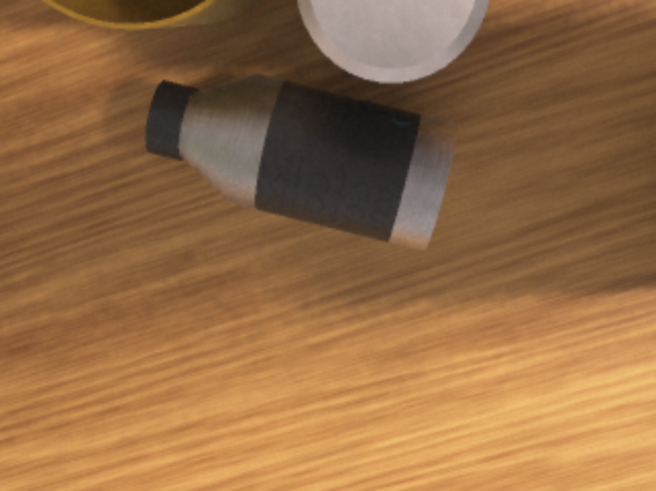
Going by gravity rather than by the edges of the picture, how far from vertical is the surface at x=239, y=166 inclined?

76°

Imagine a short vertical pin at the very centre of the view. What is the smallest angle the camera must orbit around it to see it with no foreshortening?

75°

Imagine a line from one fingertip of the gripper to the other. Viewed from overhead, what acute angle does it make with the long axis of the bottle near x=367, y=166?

13°

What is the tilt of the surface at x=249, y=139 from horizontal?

10°

